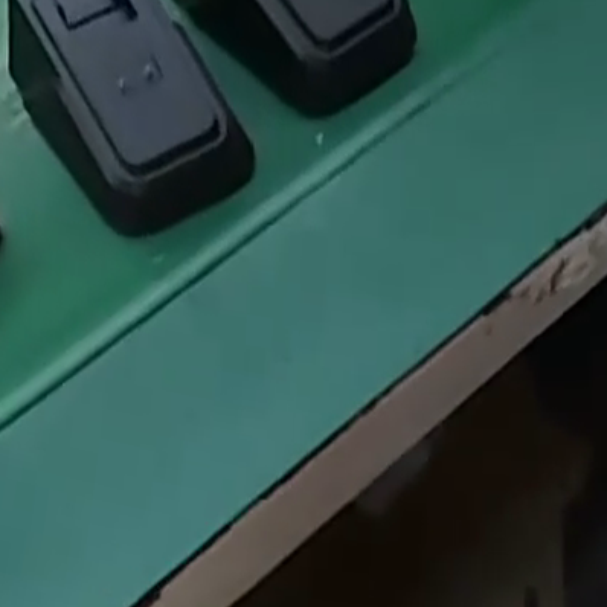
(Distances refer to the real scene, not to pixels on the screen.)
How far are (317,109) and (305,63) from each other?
0.016 meters

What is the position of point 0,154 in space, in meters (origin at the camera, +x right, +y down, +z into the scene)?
(-0.080, -0.039, 0.304)

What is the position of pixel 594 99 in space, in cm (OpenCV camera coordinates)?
(8.7, -6.1, 33.7)

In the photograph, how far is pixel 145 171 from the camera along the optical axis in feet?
0.899

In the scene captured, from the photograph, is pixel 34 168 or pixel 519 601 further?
pixel 519 601

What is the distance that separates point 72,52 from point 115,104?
0.016 m

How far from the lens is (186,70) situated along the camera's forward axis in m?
0.284

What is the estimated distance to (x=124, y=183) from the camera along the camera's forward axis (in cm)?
27.5

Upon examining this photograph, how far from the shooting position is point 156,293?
0.278 meters

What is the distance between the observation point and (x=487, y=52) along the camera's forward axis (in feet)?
1.044

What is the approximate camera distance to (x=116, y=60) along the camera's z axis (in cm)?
27.7

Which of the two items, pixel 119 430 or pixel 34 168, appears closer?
pixel 119 430

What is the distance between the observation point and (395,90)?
310 millimetres

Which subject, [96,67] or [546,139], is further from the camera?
[546,139]

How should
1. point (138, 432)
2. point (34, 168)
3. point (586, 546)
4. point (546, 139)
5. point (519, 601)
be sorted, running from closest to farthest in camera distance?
point (138, 432), point (34, 168), point (546, 139), point (586, 546), point (519, 601)

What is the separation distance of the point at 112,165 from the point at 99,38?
32 mm

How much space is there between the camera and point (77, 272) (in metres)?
0.283

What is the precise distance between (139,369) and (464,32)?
0.134 m

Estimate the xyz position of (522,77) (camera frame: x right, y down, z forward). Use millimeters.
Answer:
(63, -65, 323)

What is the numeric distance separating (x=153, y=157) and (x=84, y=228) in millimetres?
31

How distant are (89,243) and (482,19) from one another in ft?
0.419

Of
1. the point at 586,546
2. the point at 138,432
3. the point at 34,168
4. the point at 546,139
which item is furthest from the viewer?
the point at 586,546

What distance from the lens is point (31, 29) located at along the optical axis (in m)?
0.283
